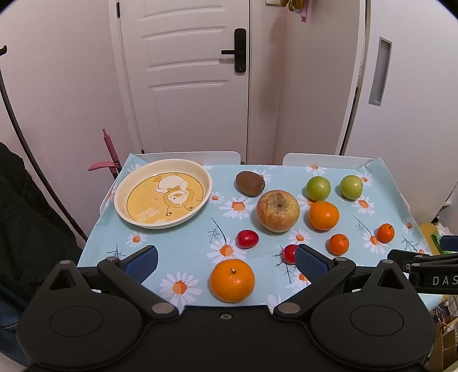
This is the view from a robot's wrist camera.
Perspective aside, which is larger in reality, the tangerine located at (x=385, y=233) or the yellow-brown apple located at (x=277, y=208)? The yellow-brown apple.
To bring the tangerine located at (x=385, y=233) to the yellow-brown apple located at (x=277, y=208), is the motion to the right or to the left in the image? Left.
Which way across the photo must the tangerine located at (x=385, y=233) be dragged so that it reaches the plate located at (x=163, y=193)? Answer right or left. Left.
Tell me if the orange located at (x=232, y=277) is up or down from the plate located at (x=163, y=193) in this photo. Down.
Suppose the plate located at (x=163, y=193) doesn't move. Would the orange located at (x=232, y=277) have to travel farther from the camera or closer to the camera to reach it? Farther.
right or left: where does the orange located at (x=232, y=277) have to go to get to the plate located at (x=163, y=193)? Left.
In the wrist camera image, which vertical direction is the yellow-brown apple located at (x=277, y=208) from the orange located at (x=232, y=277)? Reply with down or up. Up.
